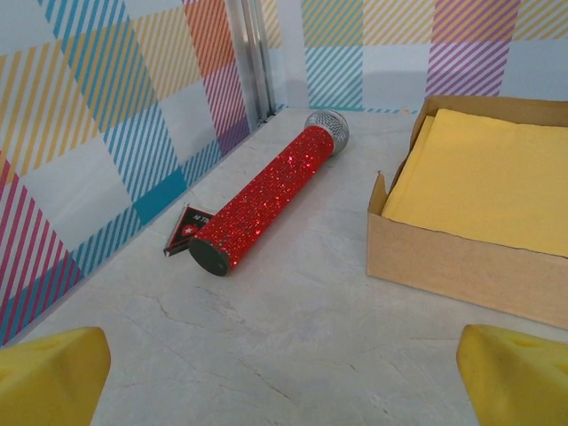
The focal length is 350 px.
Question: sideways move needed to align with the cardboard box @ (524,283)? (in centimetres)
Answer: Right 13.4 cm

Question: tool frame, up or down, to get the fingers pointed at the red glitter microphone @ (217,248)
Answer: Down

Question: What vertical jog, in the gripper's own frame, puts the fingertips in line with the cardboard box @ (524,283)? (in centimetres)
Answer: Down 4.5 cm

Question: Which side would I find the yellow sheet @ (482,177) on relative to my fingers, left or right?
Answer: Right

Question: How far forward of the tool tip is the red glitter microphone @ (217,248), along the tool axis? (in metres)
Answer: 0.145 m

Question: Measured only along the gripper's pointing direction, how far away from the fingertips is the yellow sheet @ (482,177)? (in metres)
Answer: 0.191 m

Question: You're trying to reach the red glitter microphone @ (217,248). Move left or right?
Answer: Left

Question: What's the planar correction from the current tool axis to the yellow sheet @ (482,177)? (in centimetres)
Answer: Right 16.1 cm, down 2.2 cm

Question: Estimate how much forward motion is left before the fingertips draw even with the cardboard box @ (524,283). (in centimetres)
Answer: 8.5 cm

